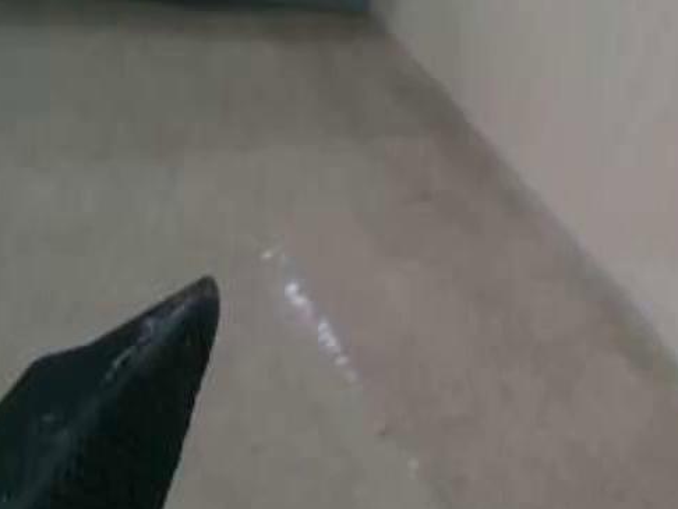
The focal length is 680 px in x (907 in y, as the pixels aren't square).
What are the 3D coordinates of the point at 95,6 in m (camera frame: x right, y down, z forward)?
(-0.287, -0.224, 0.876)

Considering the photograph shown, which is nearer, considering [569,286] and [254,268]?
[254,268]

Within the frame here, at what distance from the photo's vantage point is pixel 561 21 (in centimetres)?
84.3

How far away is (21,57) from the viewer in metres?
0.765

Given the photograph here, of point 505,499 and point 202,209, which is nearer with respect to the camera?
point 505,499

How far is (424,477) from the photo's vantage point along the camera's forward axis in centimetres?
56.1

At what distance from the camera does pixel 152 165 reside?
71.4 centimetres

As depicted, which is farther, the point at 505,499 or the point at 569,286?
the point at 569,286

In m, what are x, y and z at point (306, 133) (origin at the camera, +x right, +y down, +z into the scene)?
(-0.037, -0.110, 0.843)

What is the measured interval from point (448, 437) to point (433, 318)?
11.9cm

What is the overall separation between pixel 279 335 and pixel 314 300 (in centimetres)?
5.6

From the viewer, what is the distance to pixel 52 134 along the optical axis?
27.48 inches

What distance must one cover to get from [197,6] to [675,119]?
629 millimetres

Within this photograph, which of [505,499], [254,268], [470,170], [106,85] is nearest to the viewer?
[505,499]

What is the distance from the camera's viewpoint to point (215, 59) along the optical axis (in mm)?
890

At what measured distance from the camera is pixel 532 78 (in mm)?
892

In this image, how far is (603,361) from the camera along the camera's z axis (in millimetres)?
731

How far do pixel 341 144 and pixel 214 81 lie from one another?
0.160 metres

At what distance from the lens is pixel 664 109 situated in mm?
742

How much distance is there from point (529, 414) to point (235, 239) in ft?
1.024

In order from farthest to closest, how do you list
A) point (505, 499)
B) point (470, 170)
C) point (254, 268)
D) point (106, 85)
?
point (470, 170)
point (106, 85)
point (254, 268)
point (505, 499)

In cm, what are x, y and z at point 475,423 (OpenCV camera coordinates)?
(12.5, 11.7, 61.6)

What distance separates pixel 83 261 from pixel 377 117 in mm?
438
